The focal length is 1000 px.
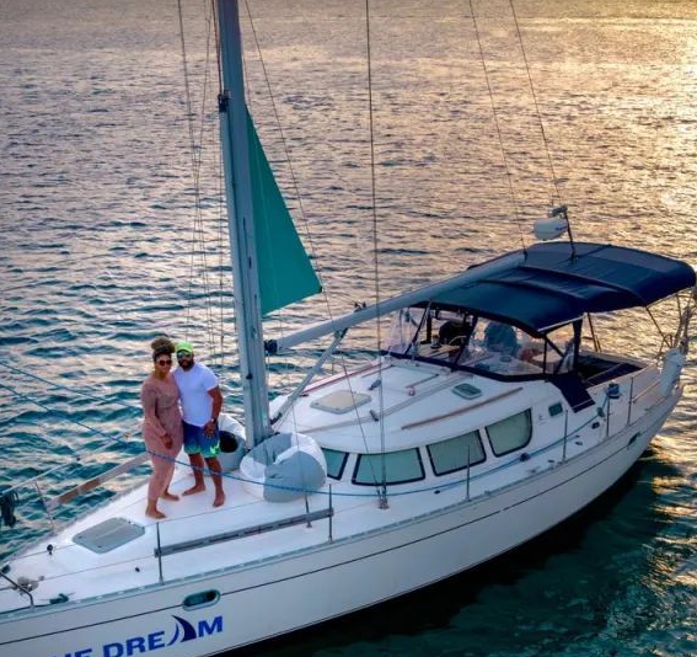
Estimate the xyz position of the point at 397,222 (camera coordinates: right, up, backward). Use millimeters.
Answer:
(1825, 3954, -37261)

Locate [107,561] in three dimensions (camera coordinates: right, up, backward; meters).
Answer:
(-3.22, -3.12, -13.29)

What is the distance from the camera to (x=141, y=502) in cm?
1482

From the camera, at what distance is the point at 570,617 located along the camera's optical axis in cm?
1542

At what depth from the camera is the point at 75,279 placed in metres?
30.3

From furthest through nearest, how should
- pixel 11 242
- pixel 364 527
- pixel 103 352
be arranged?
1. pixel 11 242
2. pixel 103 352
3. pixel 364 527

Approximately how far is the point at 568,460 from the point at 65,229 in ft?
80.9

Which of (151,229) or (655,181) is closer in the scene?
(151,229)

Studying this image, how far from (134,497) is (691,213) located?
2948cm

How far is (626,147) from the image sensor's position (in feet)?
172

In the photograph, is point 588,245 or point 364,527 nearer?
point 364,527

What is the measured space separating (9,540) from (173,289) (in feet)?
44.6

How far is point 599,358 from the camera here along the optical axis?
1969 centimetres

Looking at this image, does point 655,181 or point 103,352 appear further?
point 655,181

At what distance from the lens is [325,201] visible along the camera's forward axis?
133 ft

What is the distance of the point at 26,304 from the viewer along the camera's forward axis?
1106 inches

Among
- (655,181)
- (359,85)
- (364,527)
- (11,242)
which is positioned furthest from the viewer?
(359,85)

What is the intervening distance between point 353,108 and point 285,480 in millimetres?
54110

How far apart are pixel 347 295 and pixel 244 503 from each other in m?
15.2

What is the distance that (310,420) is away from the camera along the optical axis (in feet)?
52.5

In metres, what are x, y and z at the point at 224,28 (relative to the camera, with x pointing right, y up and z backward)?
(-1.62, 3.91, -13.06)

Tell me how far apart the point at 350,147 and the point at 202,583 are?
41695 millimetres

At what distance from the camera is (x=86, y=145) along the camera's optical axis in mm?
53117
